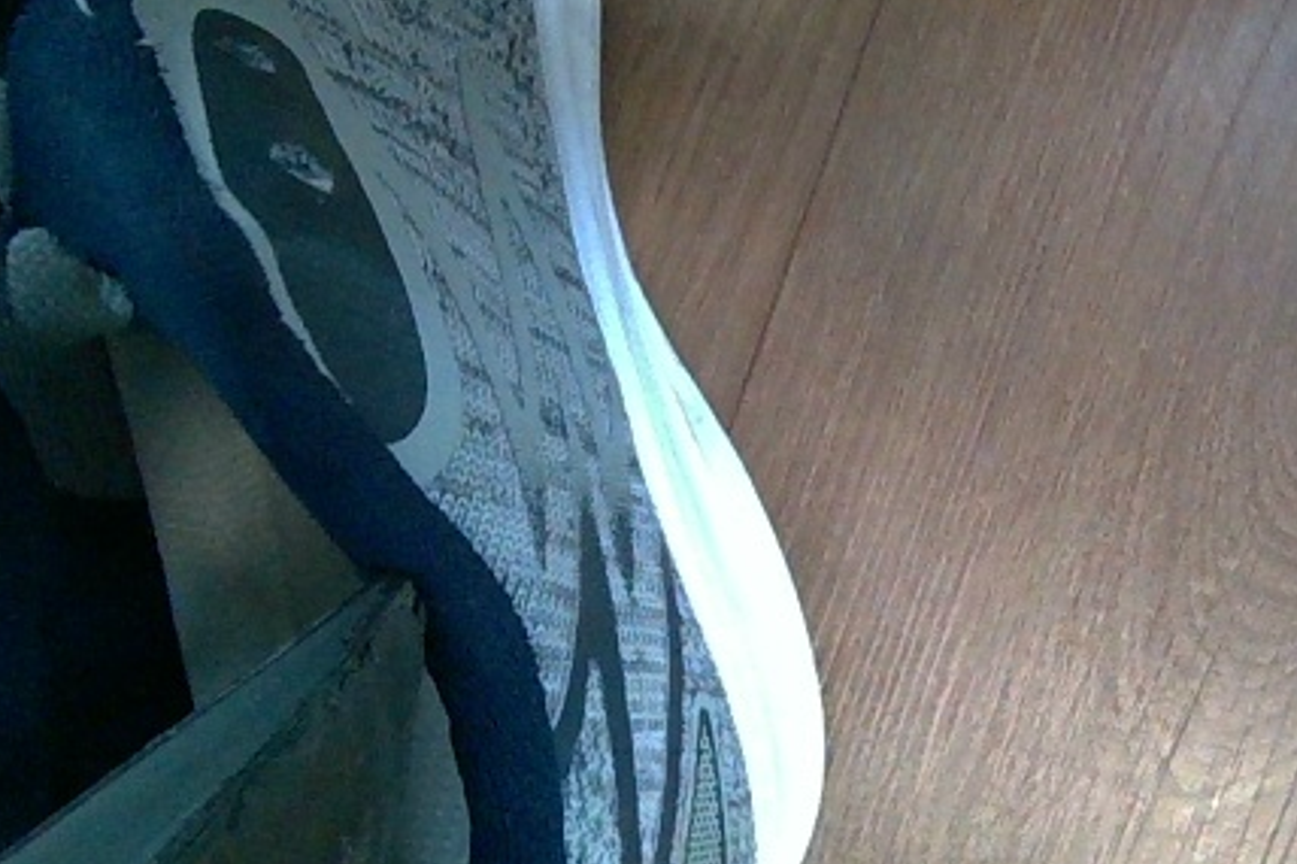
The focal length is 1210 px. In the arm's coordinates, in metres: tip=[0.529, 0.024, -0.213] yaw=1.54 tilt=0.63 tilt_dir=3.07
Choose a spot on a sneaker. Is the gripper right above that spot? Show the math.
Sneaker: pixel (256, 110)
Where the gripper would land: (848, 548)
Offset right in the image ≈ -0.056 m
Offset up in the image ≈ 0.040 m
Image right, in the arm's axes = (cos(yaw), sin(yaw)) = (cos(1.54), sin(1.54)) = (0.031, 1.000)
Image up, in the arm's axes = (-sin(yaw), cos(yaw)) = (-1.000, 0.031)
Move = offset right · image right + offset up · image up = -0.056 · (0.031, 1.000) + 0.040 · (-1.000, 0.031) = (-0.042, -0.055) m
Goal = tip + move = (0.529, 0.024) + (-0.042, -0.055) = (0.487, -0.031) m
Length of the move = √((-0.042)² + (-0.055)²) = 0.069 m
Lined up (within 0.02 m)? 0.069 ≥ 0.02, so no
